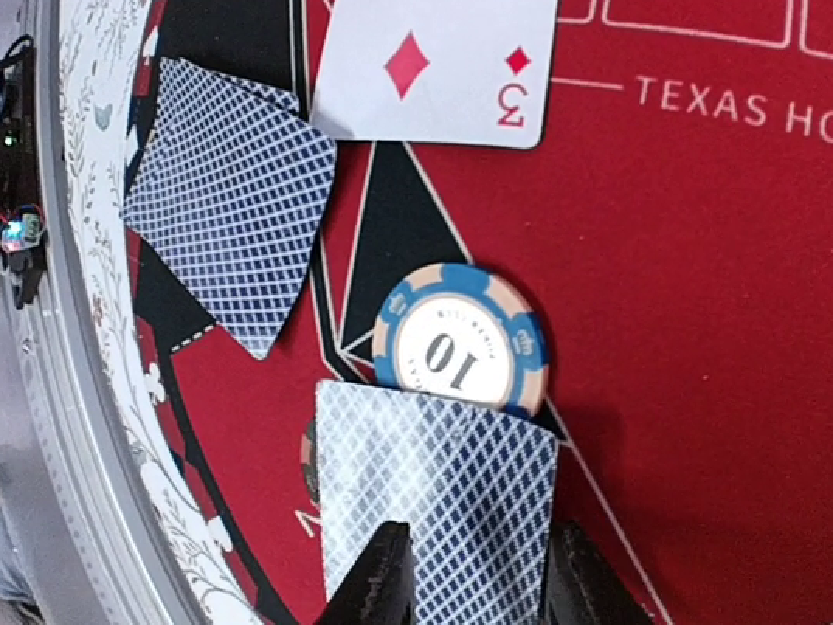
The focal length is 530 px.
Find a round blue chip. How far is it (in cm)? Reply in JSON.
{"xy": [456, 335], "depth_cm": 10.5}
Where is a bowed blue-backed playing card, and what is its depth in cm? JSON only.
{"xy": [463, 472], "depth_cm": 10.3}
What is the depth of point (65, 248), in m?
0.240
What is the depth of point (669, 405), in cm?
8.7
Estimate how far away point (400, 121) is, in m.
0.110
